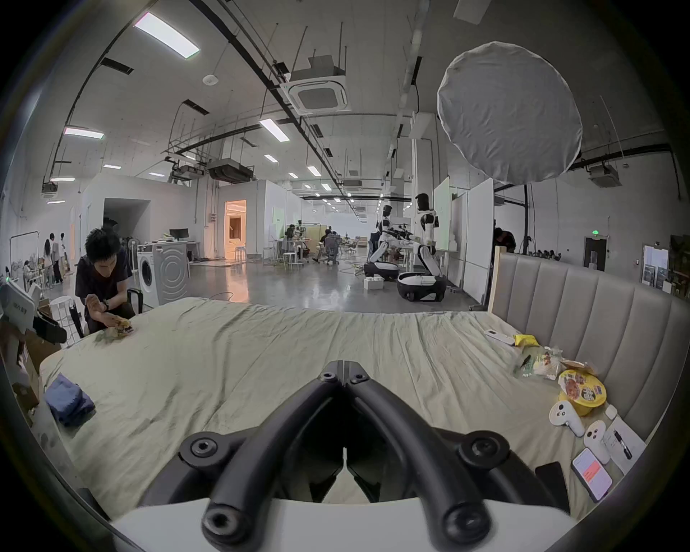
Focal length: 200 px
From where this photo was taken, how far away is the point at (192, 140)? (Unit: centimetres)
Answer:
483.0 centimetres
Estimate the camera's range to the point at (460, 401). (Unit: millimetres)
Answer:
398 millimetres
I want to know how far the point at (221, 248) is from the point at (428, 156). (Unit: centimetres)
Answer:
779.9 centimetres
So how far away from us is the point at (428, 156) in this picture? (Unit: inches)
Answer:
203.6 inches
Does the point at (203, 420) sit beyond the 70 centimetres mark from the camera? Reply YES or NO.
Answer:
NO
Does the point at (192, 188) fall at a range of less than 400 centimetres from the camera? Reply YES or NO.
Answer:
NO
